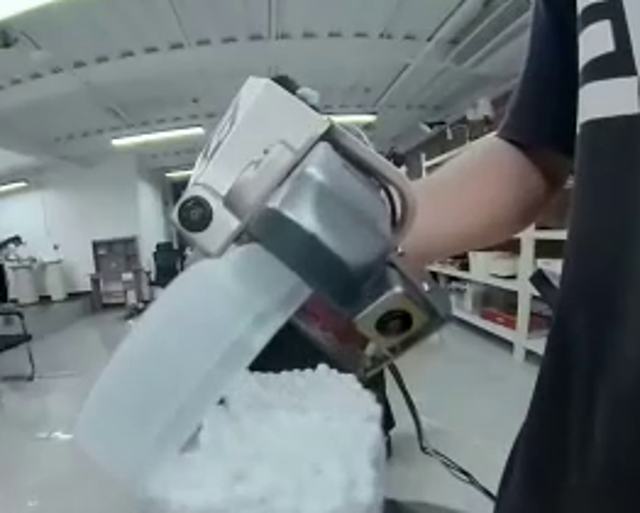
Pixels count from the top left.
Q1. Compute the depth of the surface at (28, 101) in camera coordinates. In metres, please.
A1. Estimated at 3.144 metres.

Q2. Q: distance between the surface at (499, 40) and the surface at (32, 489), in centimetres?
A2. They're about 481.6 centimetres apart.

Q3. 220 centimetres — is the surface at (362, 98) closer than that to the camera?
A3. No

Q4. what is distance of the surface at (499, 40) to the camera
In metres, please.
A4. The camera is 3.250 metres from the surface at (499, 40).

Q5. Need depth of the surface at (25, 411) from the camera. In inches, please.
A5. Around 77.4 inches.

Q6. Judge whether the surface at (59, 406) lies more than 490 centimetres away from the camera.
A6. No

